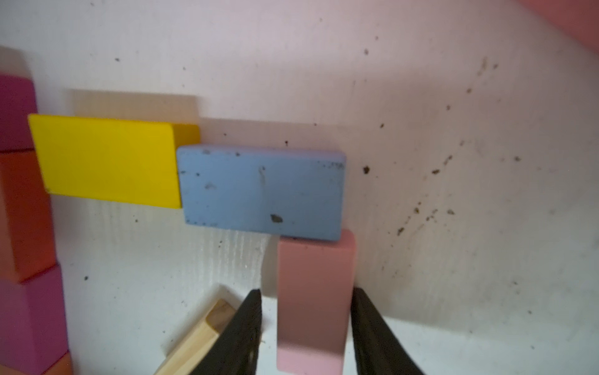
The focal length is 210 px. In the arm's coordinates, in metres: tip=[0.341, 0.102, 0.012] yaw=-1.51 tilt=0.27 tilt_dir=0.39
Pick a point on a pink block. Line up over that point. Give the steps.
Pink block: pixel (314, 292)
Where the gripper would land: (304, 304)
Gap right in the picture ≈ 0.005 m
Gap up in the picture ≈ 0.015 m
Picture right, in the arm's axes = (cos(yaw), sin(yaw)) = (cos(-1.51), sin(-1.51)) = (0.061, -0.998)
Picture up, in the arm's axes = (-sin(yaw), cos(yaw)) = (0.998, 0.061)
Move = gap right * picture right + gap up * picture up = 0.005 * (0.061, -0.998) + 0.015 * (0.998, 0.061) = (0.015, -0.004) m
Goal = tip + move = (0.341, 0.102) + (0.015, -0.004) = (0.356, 0.098) m
Length of the move = sqrt(0.015^2 + (-0.004)^2) = 0.016 m
Lined up before moving (within 0.02 m)? 0.016 < 0.02, so yes
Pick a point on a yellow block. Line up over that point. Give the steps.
Yellow block: pixel (107, 160)
Where the gripper would land: (304, 304)
Gap right in the picture ≈ -0.075 m
Gap up in the picture ≈ 0.061 m
Picture right, in the arm's axes = (cos(yaw), sin(yaw)) = (cos(-1.51), sin(-1.51)) = (0.061, -0.998)
Picture up, in the arm's axes = (-sin(yaw), cos(yaw)) = (0.998, 0.061)
Move = gap right * picture right + gap up * picture up = -0.075 * (0.061, -0.998) + 0.061 * (0.998, 0.061) = (0.056, 0.079) m
Goal = tip + move = (0.341, 0.102) + (0.056, 0.079) = (0.397, 0.181) m
Length of the move = sqrt(0.056^2 + 0.079^2) = 0.097 m
Lined up before moving (within 0.02 m)? 0.097 >= 0.02, so no
